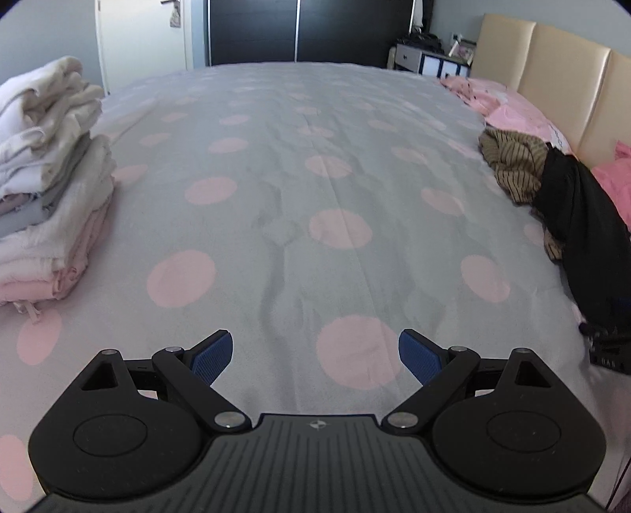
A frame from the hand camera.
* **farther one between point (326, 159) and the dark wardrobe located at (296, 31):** The dark wardrobe located at (296, 31)
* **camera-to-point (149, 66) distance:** 1.658 m
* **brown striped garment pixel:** (512, 161)
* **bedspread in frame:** 1
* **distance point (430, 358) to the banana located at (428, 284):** Not in view
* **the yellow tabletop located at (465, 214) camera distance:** Not in this picture
